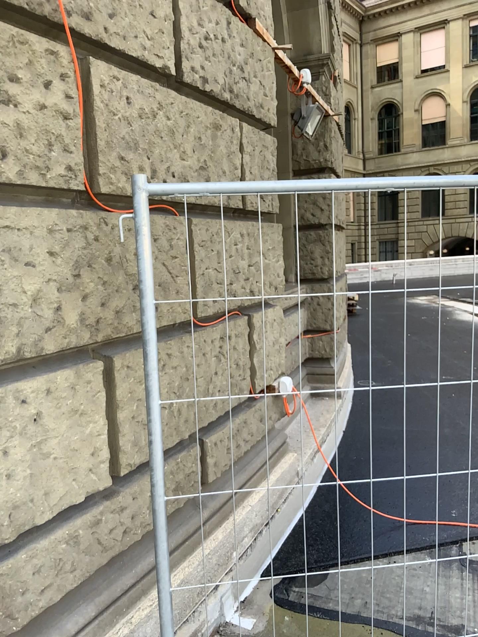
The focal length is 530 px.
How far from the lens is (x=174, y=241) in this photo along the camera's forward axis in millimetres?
2260

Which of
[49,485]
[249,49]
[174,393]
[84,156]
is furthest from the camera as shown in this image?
[249,49]

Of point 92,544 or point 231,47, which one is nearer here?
point 92,544

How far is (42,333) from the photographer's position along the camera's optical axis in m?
1.62

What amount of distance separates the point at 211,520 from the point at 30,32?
83.5 inches

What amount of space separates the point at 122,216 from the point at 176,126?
0.56 metres

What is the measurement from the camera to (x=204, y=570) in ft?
7.62

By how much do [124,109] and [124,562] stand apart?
1691 mm

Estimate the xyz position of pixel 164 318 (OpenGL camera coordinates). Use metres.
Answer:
(-0.31, -0.01, -2.21)

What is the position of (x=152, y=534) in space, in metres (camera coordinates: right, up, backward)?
(-0.36, -0.89, -2.17)

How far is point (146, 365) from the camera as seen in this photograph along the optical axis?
4.94 feet

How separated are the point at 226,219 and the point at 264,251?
1.22 ft

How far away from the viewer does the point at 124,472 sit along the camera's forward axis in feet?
6.52

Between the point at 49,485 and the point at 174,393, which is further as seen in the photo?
the point at 174,393

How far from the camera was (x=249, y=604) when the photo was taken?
102 inches

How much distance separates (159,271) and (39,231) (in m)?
0.71

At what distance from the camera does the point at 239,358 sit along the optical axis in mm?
2809

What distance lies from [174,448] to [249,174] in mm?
1543

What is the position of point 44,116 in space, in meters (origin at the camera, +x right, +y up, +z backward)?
(-0.59, 0.60, -1.61)

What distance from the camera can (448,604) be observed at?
8.30 ft

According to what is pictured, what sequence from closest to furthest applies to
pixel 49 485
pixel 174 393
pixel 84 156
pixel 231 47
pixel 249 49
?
pixel 49 485 → pixel 84 156 → pixel 174 393 → pixel 231 47 → pixel 249 49

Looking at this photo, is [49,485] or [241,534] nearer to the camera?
[49,485]

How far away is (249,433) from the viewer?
2.96 m
